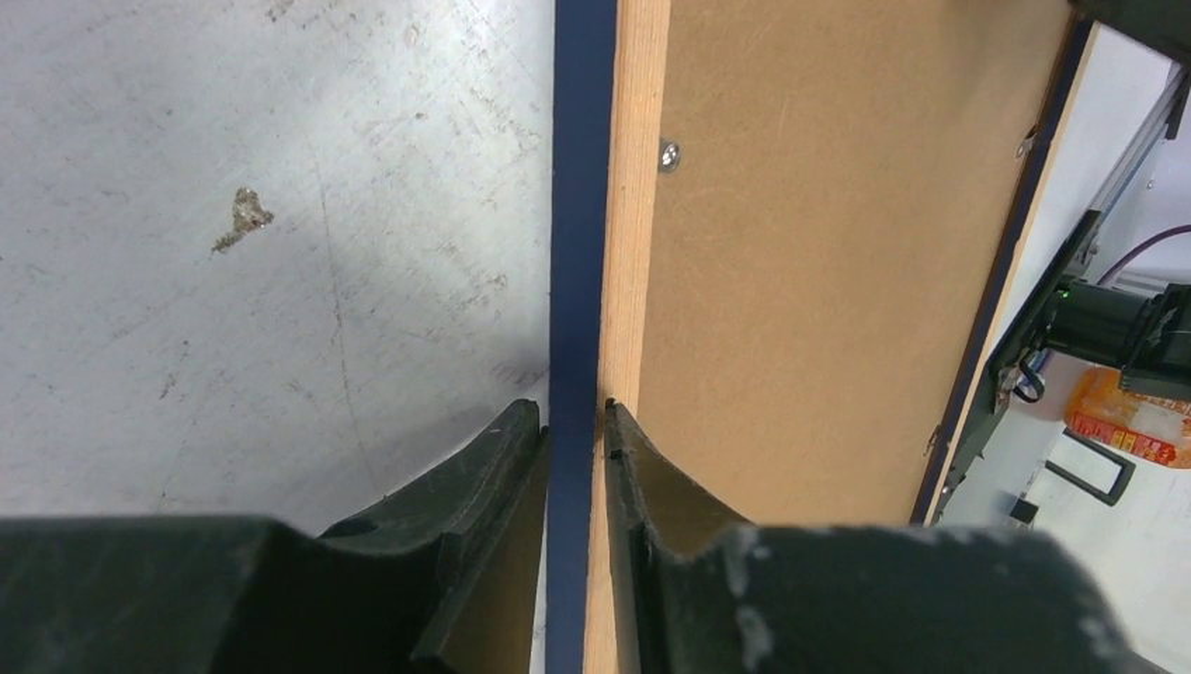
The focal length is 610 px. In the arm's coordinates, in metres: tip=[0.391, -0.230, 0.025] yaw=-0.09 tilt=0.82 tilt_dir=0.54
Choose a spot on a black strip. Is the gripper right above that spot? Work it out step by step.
Black strip: pixel (1077, 41)
Where the gripper would land: (553, 402)
Offset right in the picture ≈ 0.343 m
Offset up in the picture ≈ 0.090 m
Picture right, in the arm's axes = (cos(yaw), sin(yaw)) = (cos(-0.09), sin(-0.09)) = (0.996, -0.090)
Picture up, in the arm's axes = (-sin(yaw), cos(yaw)) = (0.090, 0.996)
Move = offset right × picture right + offset up × picture up = 0.343 × (0.996, -0.090) + 0.090 × (0.090, 0.996) = (0.350, 0.059) m
Target = tip + move = (0.391, -0.230) + (0.350, 0.059) = (0.741, -0.171) m
Distance to move = √(0.350² + 0.059²) = 0.355 m
Lined up (within 0.02 m)? 0.355 ≥ 0.02, so no
